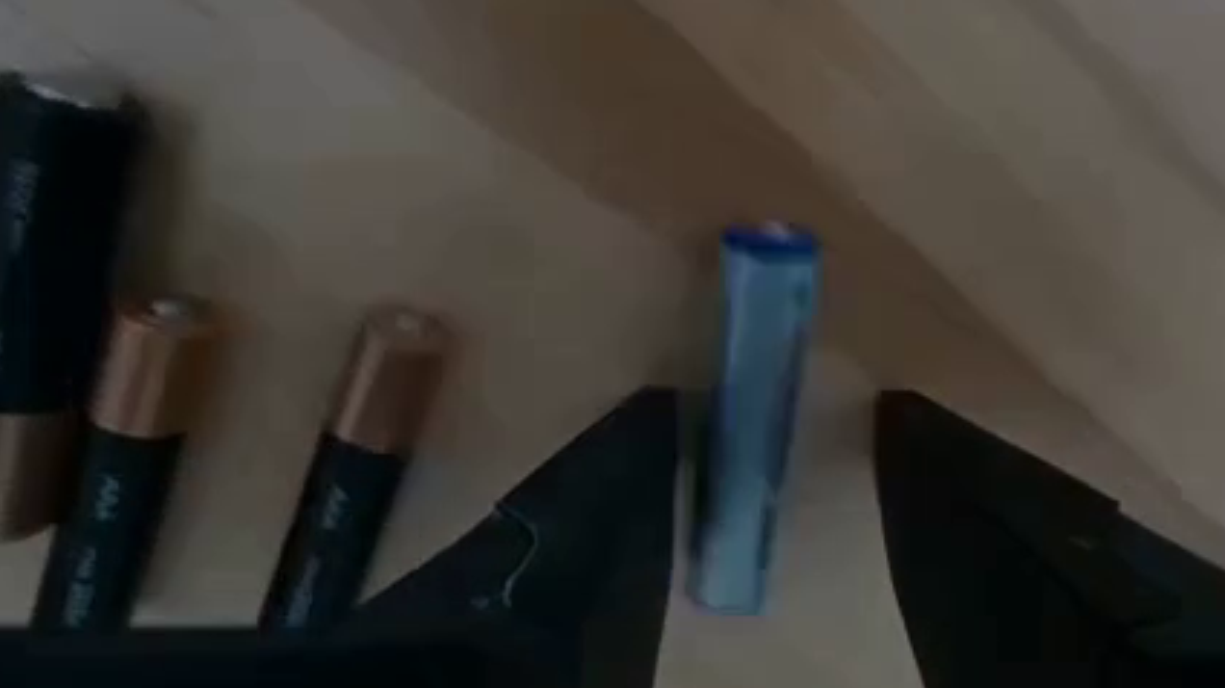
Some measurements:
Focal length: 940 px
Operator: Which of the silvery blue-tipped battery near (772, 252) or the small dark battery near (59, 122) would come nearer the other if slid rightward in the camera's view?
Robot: the small dark battery
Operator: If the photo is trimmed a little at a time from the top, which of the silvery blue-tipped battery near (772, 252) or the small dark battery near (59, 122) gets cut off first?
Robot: the small dark battery
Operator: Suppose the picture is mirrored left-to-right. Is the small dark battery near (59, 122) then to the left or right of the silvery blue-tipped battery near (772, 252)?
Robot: right
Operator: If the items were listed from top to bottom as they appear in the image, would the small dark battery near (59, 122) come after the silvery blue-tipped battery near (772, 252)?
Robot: no
